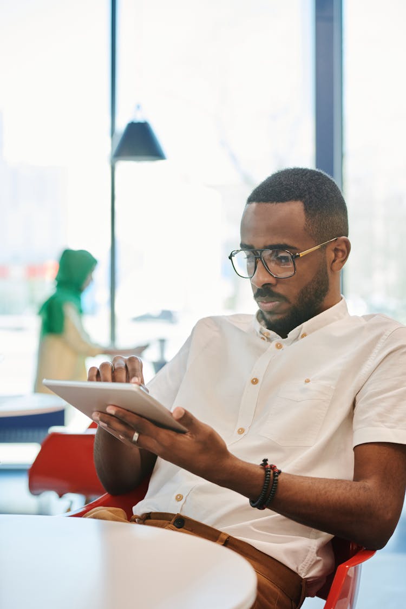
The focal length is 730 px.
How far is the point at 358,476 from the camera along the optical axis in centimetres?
150

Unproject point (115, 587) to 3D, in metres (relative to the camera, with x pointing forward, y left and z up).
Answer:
(1.07, 0.13, -0.42)

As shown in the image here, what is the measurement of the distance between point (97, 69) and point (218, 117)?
93 centimetres

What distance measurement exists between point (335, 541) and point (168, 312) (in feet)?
12.3

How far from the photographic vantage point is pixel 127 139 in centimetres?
478

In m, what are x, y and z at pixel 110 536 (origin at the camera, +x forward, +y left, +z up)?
(1.30, 0.17, -0.42)

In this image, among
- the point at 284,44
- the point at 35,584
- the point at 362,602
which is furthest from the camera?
the point at 284,44

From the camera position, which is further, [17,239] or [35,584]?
[17,239]

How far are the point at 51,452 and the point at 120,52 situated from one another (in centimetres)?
367

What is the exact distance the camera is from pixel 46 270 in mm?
5387

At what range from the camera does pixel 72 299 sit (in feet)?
16.4

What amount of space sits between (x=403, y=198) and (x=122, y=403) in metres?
4.25

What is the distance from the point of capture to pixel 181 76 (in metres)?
5.19

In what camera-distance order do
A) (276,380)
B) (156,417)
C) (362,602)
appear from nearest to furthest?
(156,417) < (276,380) < (362,602)

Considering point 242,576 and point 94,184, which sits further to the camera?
point 94,184

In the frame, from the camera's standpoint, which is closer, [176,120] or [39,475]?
[39,475]

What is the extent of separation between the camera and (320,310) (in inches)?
73.9

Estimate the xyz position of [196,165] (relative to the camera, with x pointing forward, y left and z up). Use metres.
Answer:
(5.27, 0.05, 1.01)

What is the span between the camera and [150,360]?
17.4 ft

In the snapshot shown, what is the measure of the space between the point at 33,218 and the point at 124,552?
4381mm

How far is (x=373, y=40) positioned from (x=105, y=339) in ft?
9.39

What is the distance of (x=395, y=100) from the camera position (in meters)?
5.04

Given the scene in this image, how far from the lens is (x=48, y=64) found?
17.0ft
